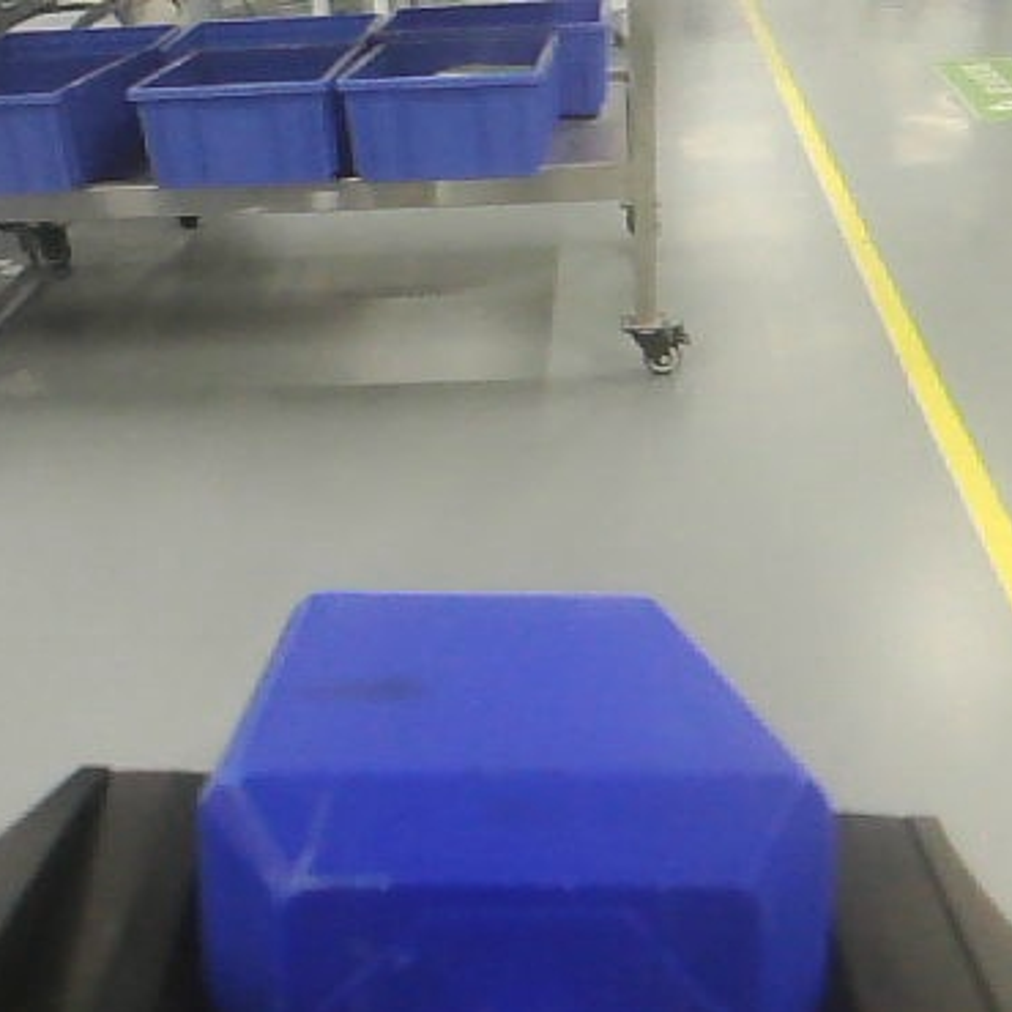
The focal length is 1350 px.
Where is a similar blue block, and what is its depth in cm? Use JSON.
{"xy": [518, 860], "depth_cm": 8.3}
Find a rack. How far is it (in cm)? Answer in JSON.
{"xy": [603, 157], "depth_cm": 241.0}
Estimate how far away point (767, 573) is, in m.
1.936
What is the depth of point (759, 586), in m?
1.910
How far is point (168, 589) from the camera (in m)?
2.013
